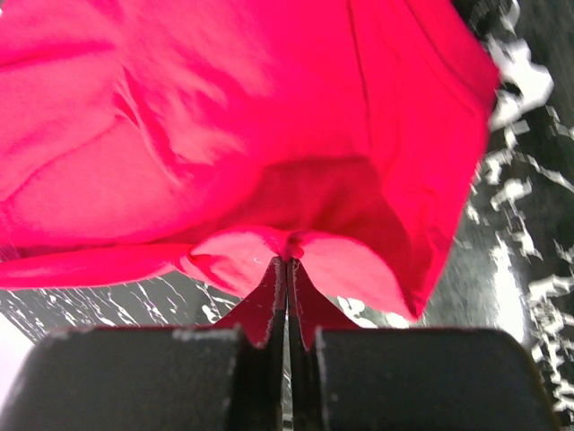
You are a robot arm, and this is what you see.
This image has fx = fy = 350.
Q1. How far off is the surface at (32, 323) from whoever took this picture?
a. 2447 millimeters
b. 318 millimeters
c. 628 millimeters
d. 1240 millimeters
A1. c

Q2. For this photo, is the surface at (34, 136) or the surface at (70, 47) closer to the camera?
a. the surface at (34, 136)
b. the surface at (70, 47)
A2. b

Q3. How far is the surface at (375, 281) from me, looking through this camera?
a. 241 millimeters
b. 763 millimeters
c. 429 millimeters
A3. a

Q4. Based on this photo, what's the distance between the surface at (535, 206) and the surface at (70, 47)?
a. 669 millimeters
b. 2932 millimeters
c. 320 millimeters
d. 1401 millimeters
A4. c

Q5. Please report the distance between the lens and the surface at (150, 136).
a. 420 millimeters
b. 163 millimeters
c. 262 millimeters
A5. c

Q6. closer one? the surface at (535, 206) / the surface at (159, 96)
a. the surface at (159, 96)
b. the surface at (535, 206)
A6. b

